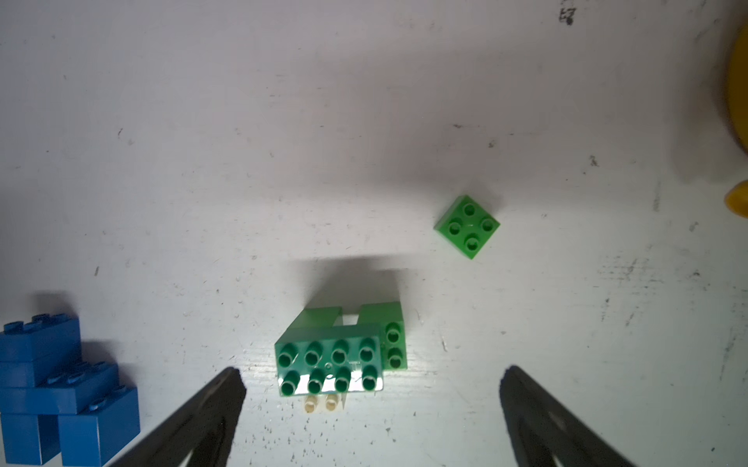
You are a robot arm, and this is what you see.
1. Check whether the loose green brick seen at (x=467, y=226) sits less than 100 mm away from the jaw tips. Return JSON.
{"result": false}
